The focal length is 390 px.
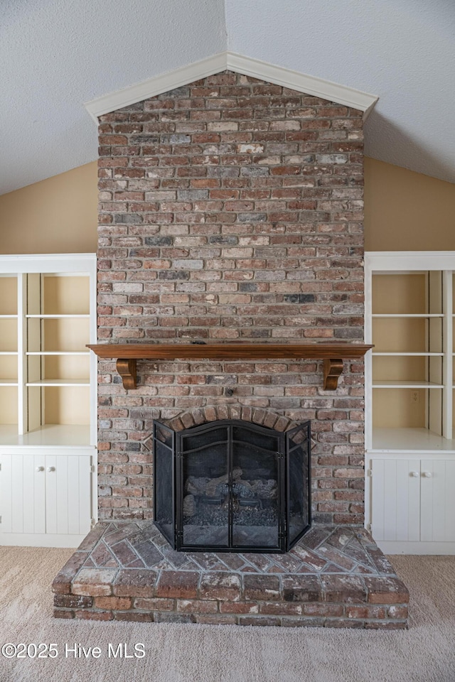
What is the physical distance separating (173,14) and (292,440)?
2.45m

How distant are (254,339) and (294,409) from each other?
0.53m

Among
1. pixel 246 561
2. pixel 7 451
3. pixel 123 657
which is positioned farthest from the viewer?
pixel 7 451

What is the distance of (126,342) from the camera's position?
2613 mm

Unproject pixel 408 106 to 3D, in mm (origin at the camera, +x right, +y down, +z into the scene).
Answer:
(1107, -1437, 2383)

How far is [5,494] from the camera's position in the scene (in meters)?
2.81

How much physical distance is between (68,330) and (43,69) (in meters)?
1.86

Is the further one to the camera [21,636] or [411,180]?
[411,180]

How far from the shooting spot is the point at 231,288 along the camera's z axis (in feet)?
8.46

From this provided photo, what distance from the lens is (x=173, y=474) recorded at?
2371 millimetres

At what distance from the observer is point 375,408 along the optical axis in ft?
10.6

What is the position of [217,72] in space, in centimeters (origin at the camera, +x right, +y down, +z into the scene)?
(-6, -176, 255)

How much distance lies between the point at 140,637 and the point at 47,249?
282 centimetres

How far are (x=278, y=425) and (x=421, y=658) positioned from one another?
1326 mm

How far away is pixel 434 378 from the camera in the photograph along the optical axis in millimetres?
3039

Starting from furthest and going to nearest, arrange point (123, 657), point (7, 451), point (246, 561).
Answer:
point (7, 451), point (246, 561), point (123, 657)

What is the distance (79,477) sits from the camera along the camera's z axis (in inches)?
109

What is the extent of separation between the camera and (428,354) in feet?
9.48

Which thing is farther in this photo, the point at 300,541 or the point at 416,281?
the point at 416,281

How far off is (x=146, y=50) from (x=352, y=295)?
75.1 inches

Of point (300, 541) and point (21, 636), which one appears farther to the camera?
point (300, 541)

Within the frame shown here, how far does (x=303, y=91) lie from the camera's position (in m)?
2.53

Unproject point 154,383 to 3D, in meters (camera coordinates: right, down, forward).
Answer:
(-0.49, 0.29, 2.62)
